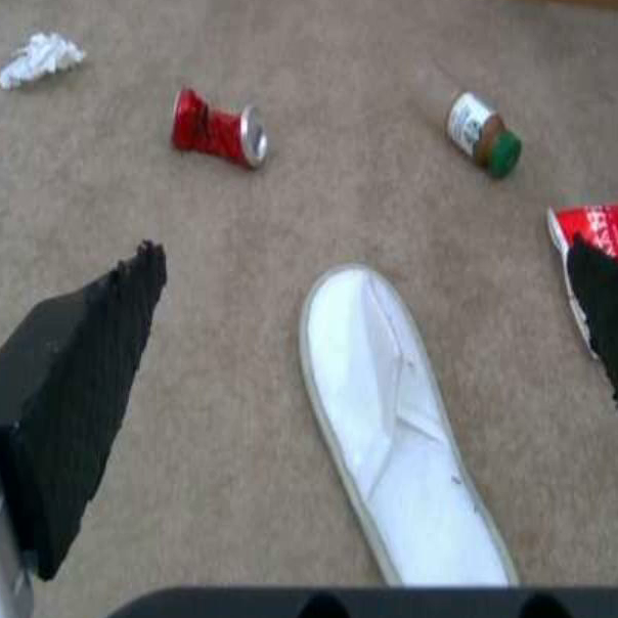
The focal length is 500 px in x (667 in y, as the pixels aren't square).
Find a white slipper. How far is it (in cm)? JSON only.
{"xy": [432, 535], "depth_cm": 34.5}
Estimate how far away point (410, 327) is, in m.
0.454
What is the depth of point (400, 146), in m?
0.653
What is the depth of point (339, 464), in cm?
38.2
